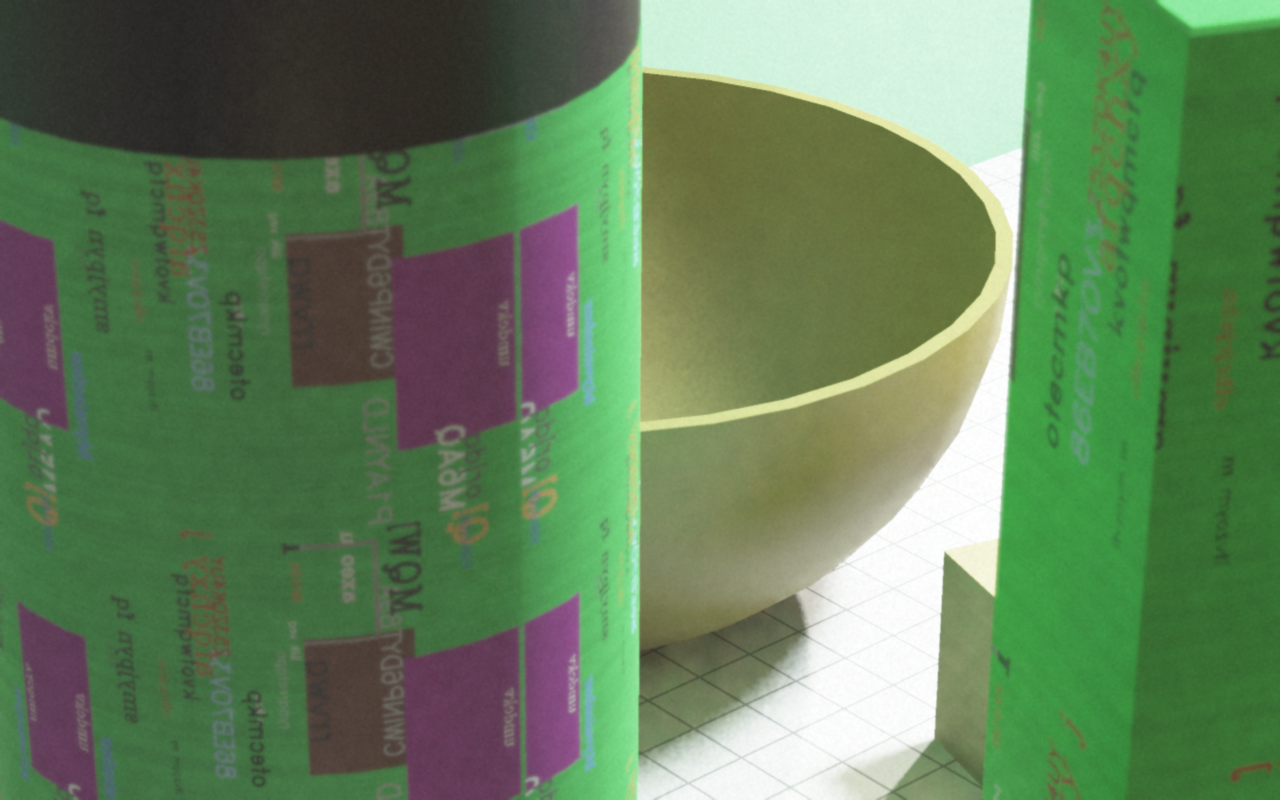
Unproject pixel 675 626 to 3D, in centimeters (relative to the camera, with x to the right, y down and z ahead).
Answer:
(0.6, 3.7, 55.6)

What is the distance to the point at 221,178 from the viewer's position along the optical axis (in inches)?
15.03

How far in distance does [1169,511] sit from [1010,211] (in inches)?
15.41

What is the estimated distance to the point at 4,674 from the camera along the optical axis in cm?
43.6

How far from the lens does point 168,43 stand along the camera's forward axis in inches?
14.78

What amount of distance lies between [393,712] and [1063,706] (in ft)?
0.270

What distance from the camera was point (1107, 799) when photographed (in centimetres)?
39.3

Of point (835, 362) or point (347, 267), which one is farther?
point (835, 362)

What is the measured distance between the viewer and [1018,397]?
40.2cm

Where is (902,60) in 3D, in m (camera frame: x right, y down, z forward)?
(0.059, -0.076, 0.753)

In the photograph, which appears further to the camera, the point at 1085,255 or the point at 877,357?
the point at 877,357

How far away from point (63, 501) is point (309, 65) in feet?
0.225

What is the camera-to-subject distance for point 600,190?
0.408 m

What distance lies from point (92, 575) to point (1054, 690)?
0.118m

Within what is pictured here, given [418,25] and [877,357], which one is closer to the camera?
[418,25]

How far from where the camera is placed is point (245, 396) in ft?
1.293

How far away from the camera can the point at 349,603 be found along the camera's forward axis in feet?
1.336

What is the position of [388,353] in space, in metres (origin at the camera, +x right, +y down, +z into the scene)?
(-0.029, -0.005, 0.394)

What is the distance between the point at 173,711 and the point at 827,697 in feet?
0.594

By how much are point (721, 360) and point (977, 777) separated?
0.420ft

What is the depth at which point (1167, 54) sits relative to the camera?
351 mm
